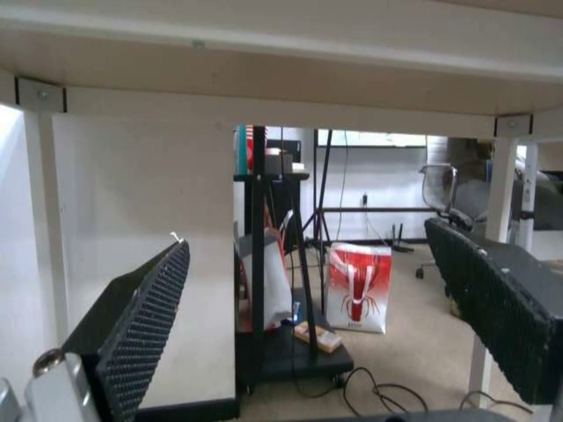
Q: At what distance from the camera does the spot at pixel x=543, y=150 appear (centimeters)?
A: 131.3 cm.
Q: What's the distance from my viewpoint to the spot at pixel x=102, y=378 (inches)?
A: 2.5 in.
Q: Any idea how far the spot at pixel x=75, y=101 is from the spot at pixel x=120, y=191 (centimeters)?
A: 19.9 cm.
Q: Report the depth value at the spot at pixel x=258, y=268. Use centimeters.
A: 96.1 cm.
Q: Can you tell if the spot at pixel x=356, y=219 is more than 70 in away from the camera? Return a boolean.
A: True
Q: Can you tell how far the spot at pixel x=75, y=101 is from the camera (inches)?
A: 23.5 in.
